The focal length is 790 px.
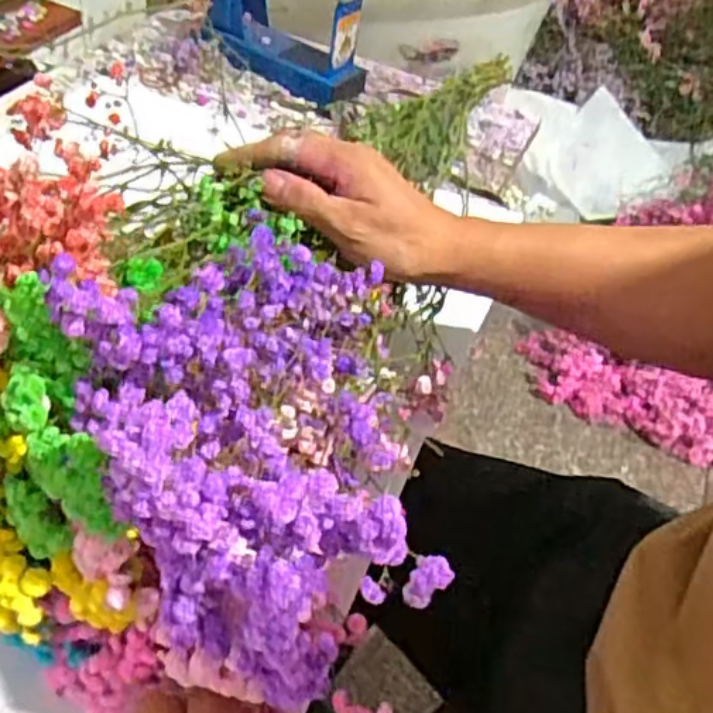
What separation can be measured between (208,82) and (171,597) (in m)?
0.645

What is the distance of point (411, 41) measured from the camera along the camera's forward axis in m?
1.298

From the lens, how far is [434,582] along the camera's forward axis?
0.306 meters

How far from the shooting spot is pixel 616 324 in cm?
47.4

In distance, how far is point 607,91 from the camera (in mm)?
1974

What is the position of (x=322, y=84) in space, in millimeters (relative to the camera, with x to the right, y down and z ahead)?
(-38, -296, 818)

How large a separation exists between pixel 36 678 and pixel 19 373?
7.07 inches

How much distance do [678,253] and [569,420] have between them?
0.993 m

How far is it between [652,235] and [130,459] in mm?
338

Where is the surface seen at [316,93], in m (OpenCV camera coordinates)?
(-0.044, -0.286, 0.820)

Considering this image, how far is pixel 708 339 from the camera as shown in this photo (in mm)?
467

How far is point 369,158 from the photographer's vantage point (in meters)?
0.467

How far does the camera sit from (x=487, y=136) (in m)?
0.825

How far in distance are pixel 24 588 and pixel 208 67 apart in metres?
0.649

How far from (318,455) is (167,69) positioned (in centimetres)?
60.1

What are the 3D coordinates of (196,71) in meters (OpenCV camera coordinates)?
(-0.176, -0.316, 0.821)

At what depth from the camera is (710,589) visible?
38.2 cm

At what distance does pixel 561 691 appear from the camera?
21.90 inches
